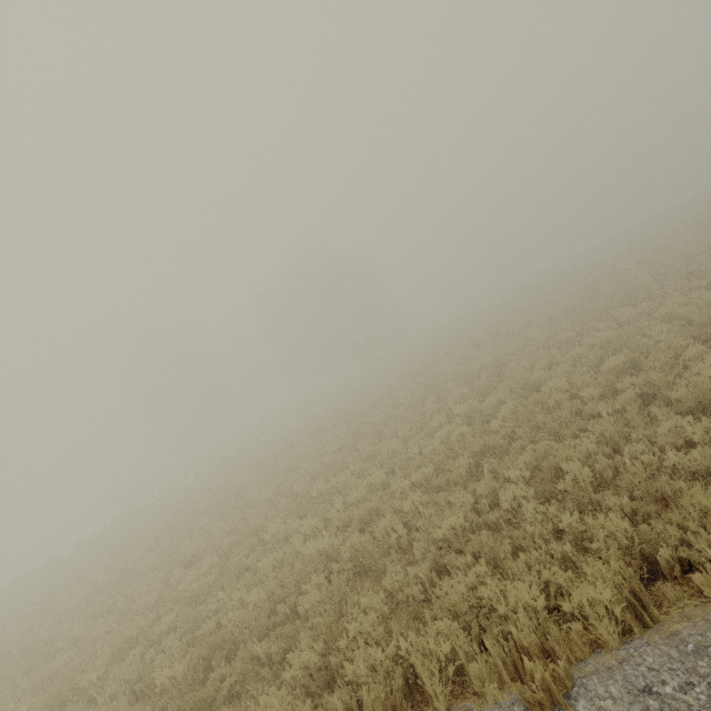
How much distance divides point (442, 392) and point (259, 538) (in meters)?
8.70

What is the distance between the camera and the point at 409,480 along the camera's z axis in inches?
350

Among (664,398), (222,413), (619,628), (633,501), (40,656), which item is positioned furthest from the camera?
(222,413)

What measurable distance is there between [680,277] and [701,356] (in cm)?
813

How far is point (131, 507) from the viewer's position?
97.8 feet

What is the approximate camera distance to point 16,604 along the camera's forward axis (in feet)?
54.1

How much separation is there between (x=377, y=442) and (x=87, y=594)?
1183cm

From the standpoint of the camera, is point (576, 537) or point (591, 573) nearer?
point (591, 573)

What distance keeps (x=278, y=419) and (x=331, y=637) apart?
114 feet

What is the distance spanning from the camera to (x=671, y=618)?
3.48 meters

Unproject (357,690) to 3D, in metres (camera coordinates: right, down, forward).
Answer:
(0.02, 3.94, 4.18)

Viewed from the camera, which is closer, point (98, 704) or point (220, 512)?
point (98, 704)

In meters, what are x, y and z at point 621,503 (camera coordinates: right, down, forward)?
(3.77, 2.10, 5.03)

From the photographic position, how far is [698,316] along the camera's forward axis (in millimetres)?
9805

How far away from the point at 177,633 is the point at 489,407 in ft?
30.3

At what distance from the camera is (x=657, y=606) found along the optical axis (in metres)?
3.79

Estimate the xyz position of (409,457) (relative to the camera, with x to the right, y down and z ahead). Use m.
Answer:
(1.60, 3.02, 10.55)

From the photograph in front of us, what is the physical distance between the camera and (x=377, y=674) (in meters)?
4.10

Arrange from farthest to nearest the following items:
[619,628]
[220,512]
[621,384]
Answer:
1. [220,512]
2. [621,384]
3. [619,628]
